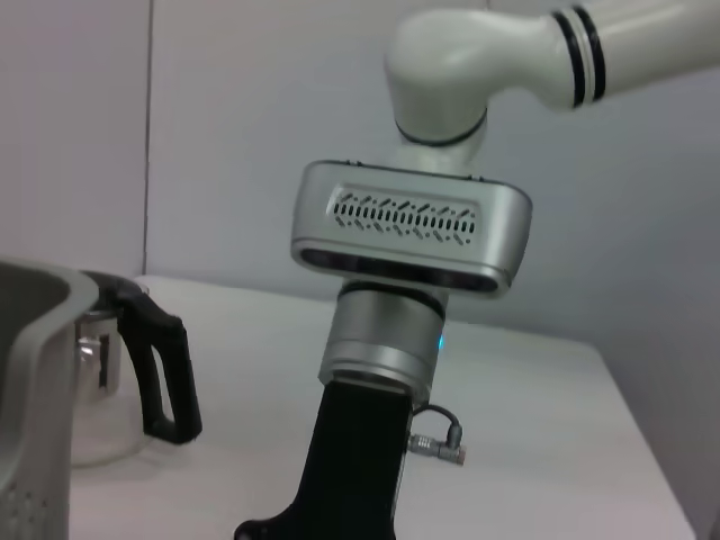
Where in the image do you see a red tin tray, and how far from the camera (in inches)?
I can't see the red tin tray here.

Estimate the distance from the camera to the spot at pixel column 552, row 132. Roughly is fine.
31 inches.

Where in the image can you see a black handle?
column 170, row 371

